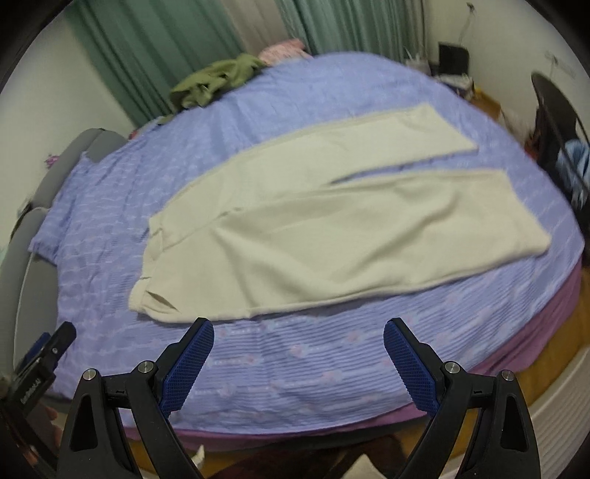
The camera is separated from pixel [282, 269] by 14.4 inches.
The camera is separated from pixel [473, 295] by 10.8 inches.
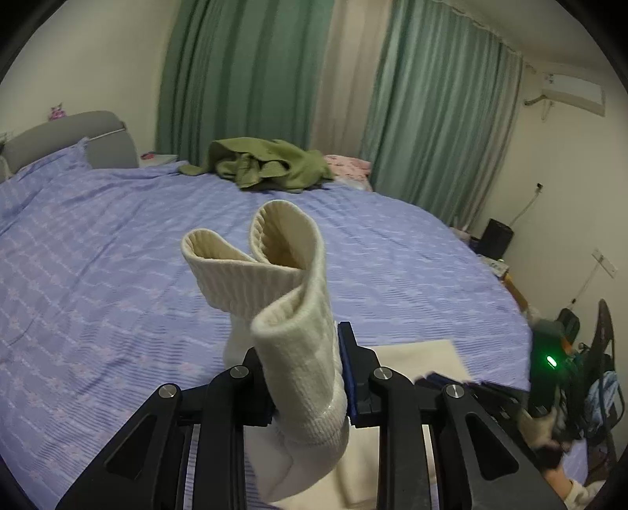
The camera is separated from pixel [358, 203] by 42.2 inches.
The camera is separated from pixel [485, 151] by 69.4 inches.
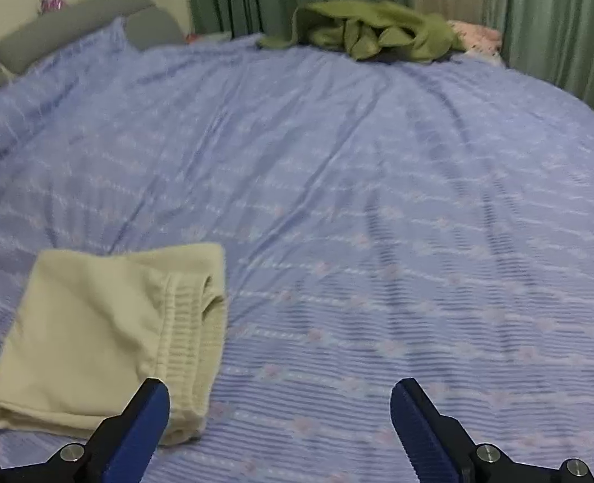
The camera is separated from pixel [465, 116] by 27.4 inches.
The camera is separated from pixel [474, 218] by 18.7 inches.
